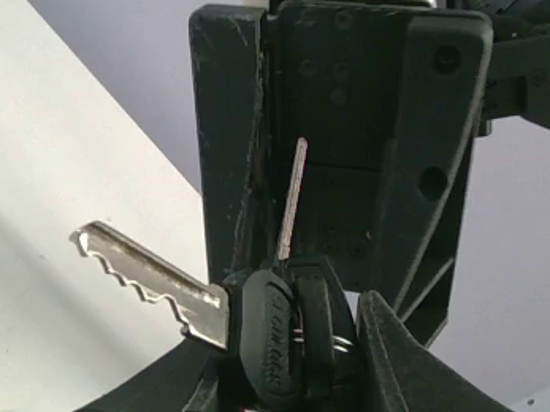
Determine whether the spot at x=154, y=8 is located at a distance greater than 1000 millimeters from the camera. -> no
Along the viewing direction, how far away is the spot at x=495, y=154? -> 65.5 centimeters
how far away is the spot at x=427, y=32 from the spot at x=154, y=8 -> 56.3 centimeters
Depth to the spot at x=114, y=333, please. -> 42.4 centimeters
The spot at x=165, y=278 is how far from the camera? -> 9.2 centimeters
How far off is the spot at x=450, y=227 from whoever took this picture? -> 18.8 centimeters
